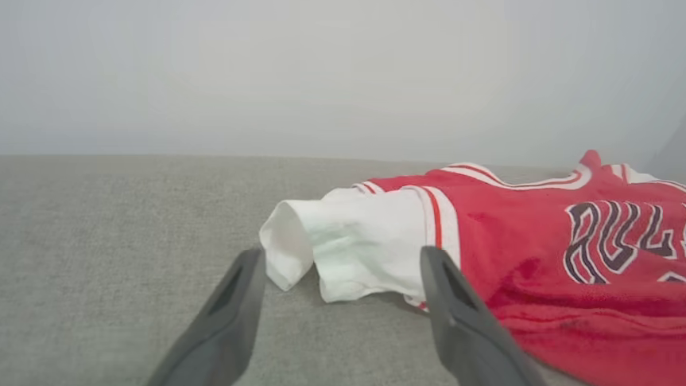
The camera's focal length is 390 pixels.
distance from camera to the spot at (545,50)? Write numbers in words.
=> forty-nine centimetres
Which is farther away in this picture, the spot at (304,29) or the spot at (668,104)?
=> the spot at (668,104)
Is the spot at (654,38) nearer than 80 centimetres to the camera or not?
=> yes
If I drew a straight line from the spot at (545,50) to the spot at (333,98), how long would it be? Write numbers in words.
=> twenty-seven centimetres
